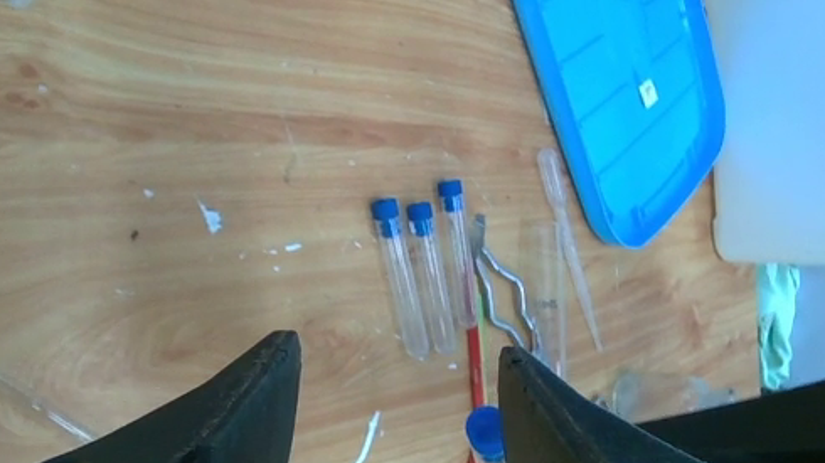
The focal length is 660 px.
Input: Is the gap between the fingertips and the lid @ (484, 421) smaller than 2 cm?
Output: no
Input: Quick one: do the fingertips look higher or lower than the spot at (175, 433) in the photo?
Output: higher
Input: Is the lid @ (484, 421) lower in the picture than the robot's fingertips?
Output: yes
